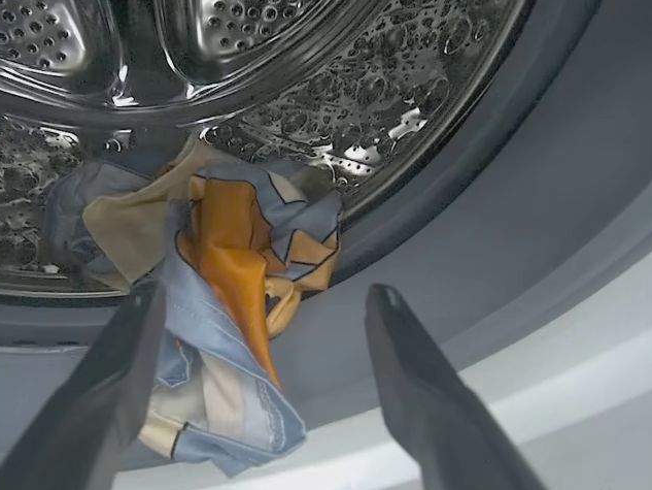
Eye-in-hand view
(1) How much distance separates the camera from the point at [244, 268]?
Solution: It's about 178 millimeters away.
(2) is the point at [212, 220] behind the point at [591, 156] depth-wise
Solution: yep
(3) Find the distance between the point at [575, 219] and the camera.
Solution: That's 136 millimeters.
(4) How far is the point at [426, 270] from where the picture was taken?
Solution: The depth is 189 millimeters.
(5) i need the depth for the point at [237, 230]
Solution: The point at [237, 230] sits about 194 millimeters away.
